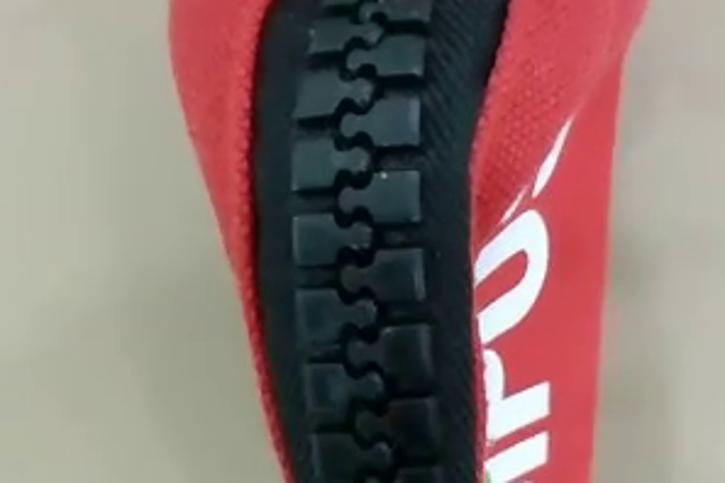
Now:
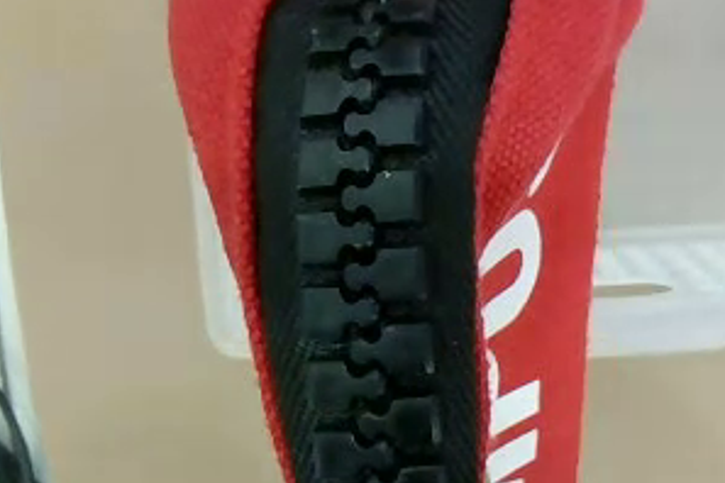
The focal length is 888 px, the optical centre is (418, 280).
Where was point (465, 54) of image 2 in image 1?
on the gripper
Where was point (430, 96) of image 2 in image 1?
on the gripper
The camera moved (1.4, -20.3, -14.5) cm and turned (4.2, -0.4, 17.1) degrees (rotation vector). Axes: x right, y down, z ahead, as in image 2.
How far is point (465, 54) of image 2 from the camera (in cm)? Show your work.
Same point in image 1: it moves with the camera, so can't triangulate
Depth ≈ 8.6 cm
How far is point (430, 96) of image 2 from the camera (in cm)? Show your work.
Same point in image 1: it moves with the camera, so can't triangulate
Depth ≈ 8.1 cm
